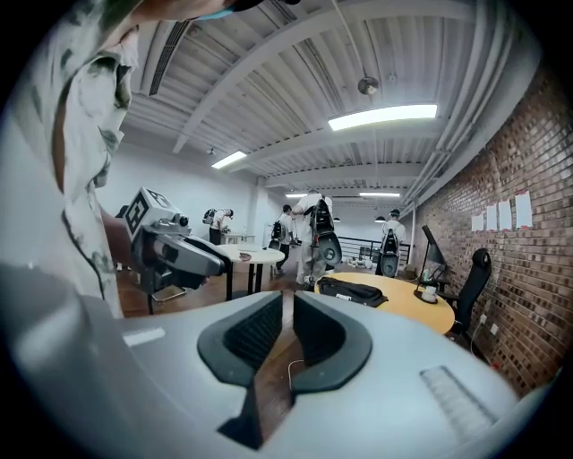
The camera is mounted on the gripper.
Compared with the spot at [264, 156], is the spot at [297, 168] farther from the camera? Yes or no?
=> Yes
Point to any bag, then give the depth in metres.
=> [353, 291], 0.73 m
Along the viewing direction, how far away is the spot at [179, 289] (metres)?
=> 1.64 m
